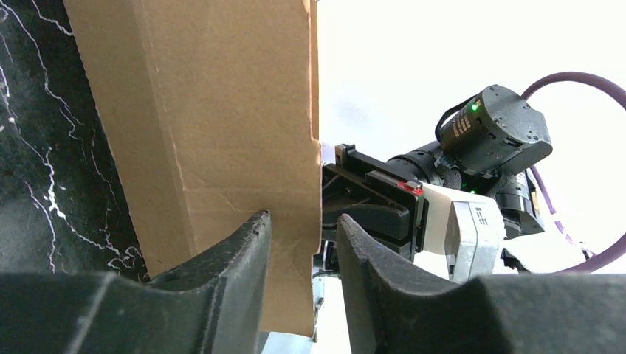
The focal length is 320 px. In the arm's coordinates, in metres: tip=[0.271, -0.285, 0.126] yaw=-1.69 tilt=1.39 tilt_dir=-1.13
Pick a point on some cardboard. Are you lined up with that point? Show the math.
Cardboard: at (201, 68)
Spot straight below the gripper: (150, 202)
Error right in the image: about -0.019 m (as if seen from straight overhead; perspective puts the point's pixel right of the landing spot)
Error up in the image: about 0.066 m
Image right, in the arm's axes = (cos(yaw), sin(yaw)) = (cos(-1.69), sin(-1.69)) = (-0.119, -0.993)
Image up, in the arm's axes = (-sin(yaw), cos(yaw)) = (0.993, -0.119)
Move = error right * image right + error up * image up = -0.019 * (-0.119, -0.993) + 0.066 * (0.993, -0.119) = (0.068, 0.011) m
New position = tip + move = (0.271, -0.285) + (0.068, 0.011) = (0.339, -0.274) m
Distance to move = sqrt(0.068^2 + 0.011^2) = 0.069 m
Lined up (within 0.02 m)? 0.069 >= 0.02, so no
